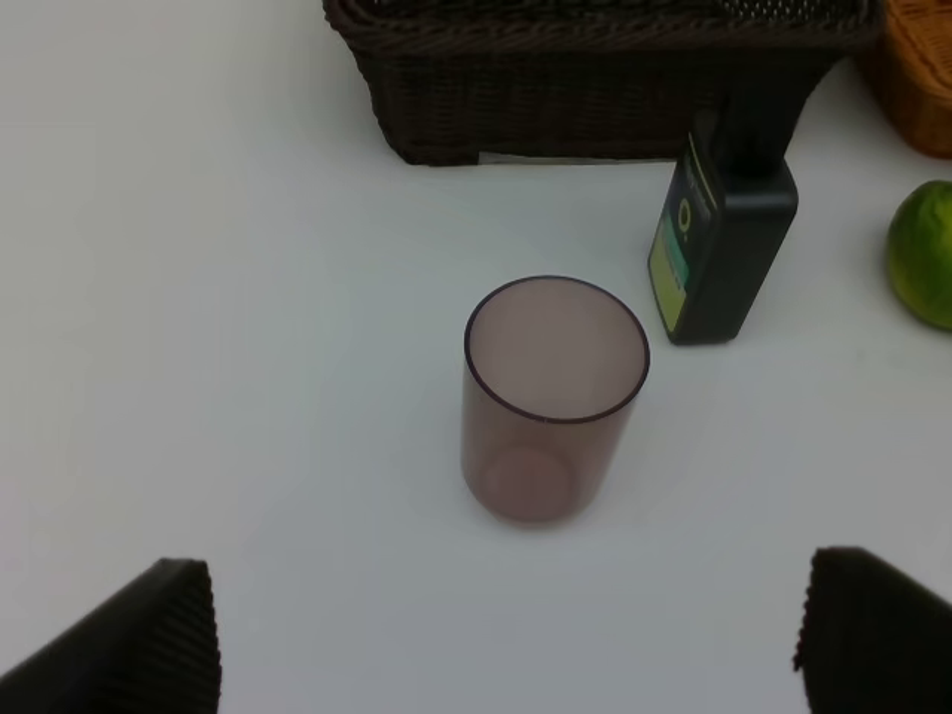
Input: What do the fingertips have to move, sideways, up/down and forward/back, to reach the dark basket seen at x=470, y=78?
1. left 0.8cm, down 2.4cm and forward 40.9cm
2. left 0.8cm, up 2.4cm and forward 40.9cm
Output: 2.
Input: If the jaws kept going straight ahead, would they pass within 4cm of the translucent mauve plastic cup seen at x=557, y=348?
1. Yes
2. No
Output: 2.
Input: how far r the fingers from the lime seen at x=920, y=229
1. 43.4cm
2. 63.9cm
3. 20.1cm
4. 29.5cm
Output: 1.
Input: How far is the translucent mauve plastic cup seen at x=557, y=348 beyond where the jaws currently end, along the gripper axis?
1. 25.3cm
2. 12.4cm
Output: 1.
